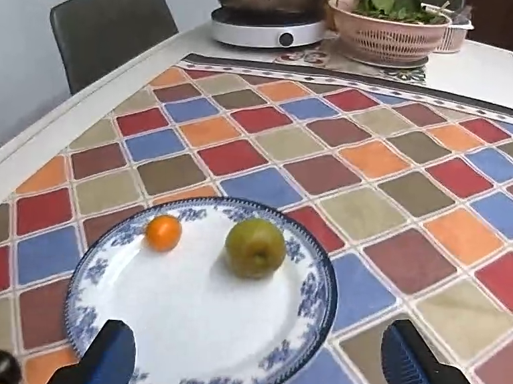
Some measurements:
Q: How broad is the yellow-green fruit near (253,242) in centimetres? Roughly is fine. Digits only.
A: 5
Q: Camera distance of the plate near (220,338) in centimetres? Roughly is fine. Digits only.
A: 30
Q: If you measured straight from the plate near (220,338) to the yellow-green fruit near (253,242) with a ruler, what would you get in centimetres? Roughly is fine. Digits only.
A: 8
